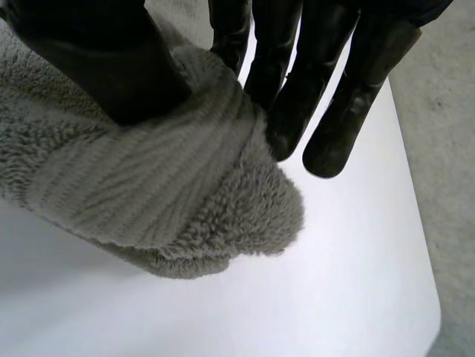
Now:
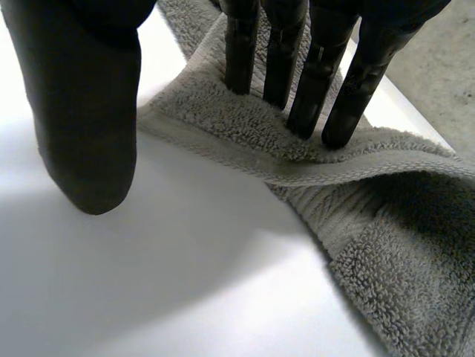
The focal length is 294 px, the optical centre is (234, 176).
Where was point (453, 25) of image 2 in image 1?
[460, 28]
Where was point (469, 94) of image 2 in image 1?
[439, 102]
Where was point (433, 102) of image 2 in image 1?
[409, 97]
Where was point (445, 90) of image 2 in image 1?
[423, 90]
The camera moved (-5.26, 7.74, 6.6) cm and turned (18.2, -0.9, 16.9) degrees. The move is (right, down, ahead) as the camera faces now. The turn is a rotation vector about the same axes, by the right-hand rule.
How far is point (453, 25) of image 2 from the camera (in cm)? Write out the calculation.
In image 1: (460, 28)
Lens distortion: small
With the camera's turn undone = (460, 28) rotated by (-18.2, 0.9, -16.9) degrees = (404, 79)
Parallax in y = 79 - 25 = 54 px
Pixels from centre = 79 - 176 = -97 px
Depth = (focal length · move down - pixels from centre · move ahead) / parallax = (294 · 7.74 - (-97) · 6.6) / 54 = (2275.56 - (-640.2)) / 54 = 2915.76 / 54 = 54.0 cm
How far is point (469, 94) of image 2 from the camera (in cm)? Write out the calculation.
In image 1: (439, 102)
Lens distortion: small
With the camera's turn undone = (439, 102) rotated by (-18.2, 0.9, -16.9) degrees = (418, 141)
Parallax in x = 418 - 469 = -51 px
Pixels from centre = 418 - 234 = 184 px
Depth = (focal length · move right - pixels from centre · move ahead) / parallax = (294 · (-5.26) - 184 · 6.6) / (-51) = (-1546.44 - 1214.4) / (-51) = -2760.84 / (-51) = 54.1 cm
